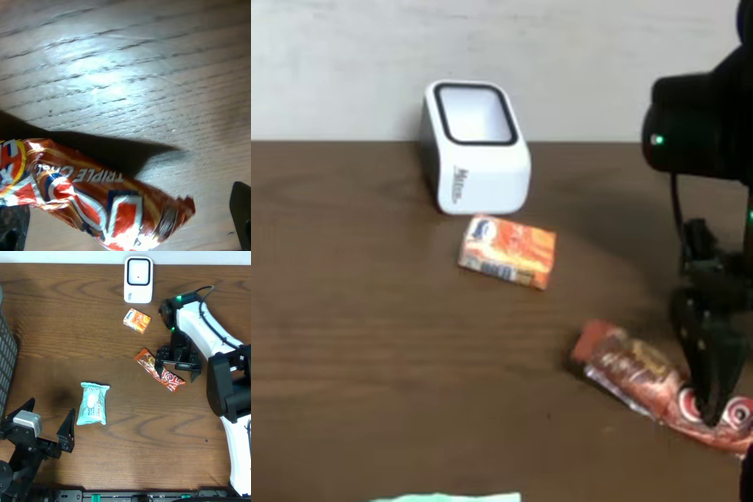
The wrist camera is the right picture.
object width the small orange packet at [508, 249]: 7 cm
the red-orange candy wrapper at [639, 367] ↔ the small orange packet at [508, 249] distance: 15 cm
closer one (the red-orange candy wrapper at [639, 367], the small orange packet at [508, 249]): the red-orange candy wrapper
